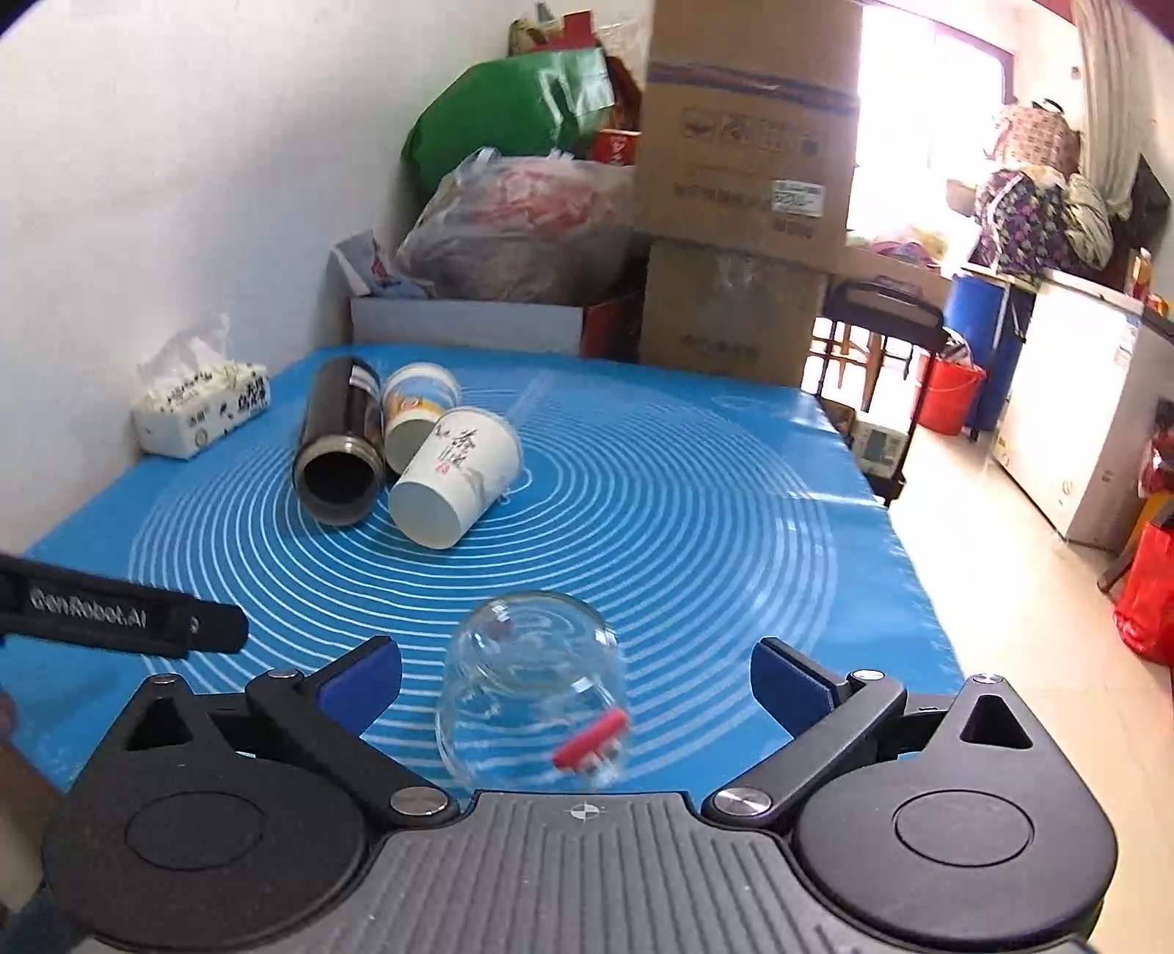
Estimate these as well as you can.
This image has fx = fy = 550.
1. In the real world, how long is the white paper cup seen at [470, 455]?
about 3.8 inches
2. Ignore everything else; how wide is the white paper cup seen at [470, 455]?
about 2.2 inches
3. From where this photo was taken, how far away is the white paper cup seen at [470, 455]?
about 13.0 inches
